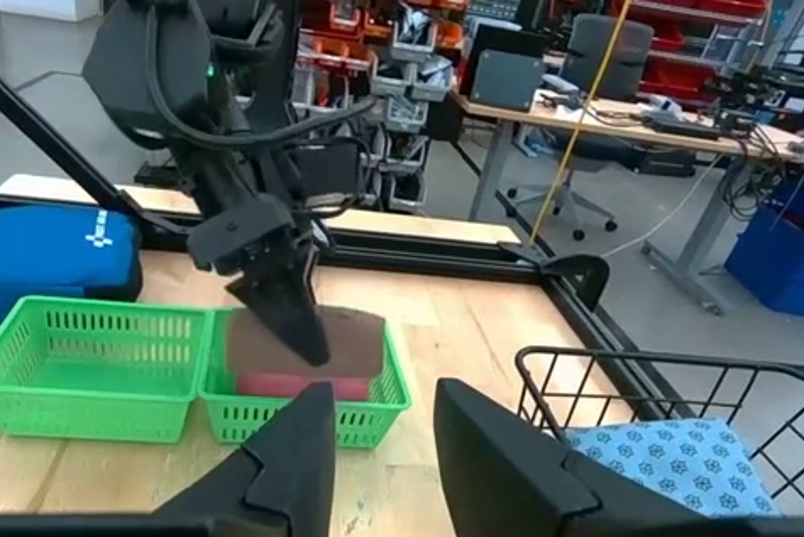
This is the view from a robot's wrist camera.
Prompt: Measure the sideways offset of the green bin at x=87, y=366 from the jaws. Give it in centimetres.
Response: 22 centimetres left or so.

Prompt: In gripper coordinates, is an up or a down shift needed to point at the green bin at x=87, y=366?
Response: Move down.

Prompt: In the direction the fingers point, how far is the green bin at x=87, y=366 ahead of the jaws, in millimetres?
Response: About 316 millimetres along the axis.

